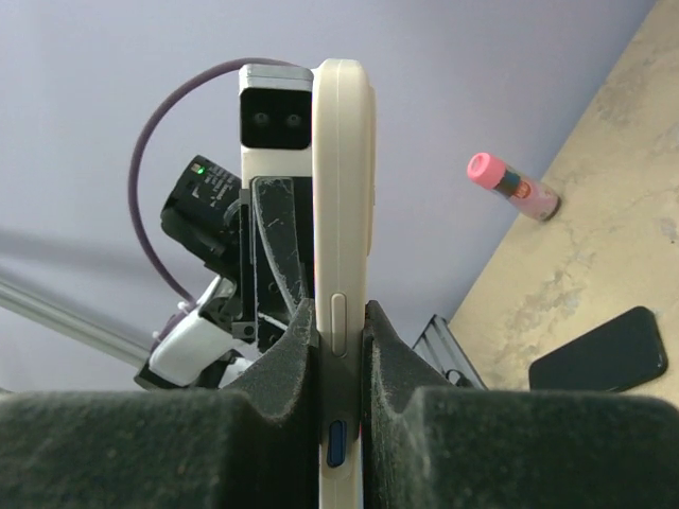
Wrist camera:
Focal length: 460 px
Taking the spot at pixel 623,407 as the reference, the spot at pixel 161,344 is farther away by 476 mm.
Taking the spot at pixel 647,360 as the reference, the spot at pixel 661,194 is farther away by 85 mm.
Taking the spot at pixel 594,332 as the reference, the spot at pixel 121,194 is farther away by 282 mm.
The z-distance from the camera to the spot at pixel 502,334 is 606 mm.
